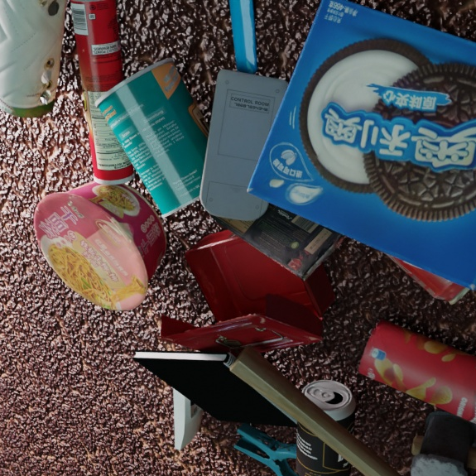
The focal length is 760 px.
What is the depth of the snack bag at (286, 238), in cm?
81.9
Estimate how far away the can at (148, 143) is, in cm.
84.9
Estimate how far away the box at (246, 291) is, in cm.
89.5
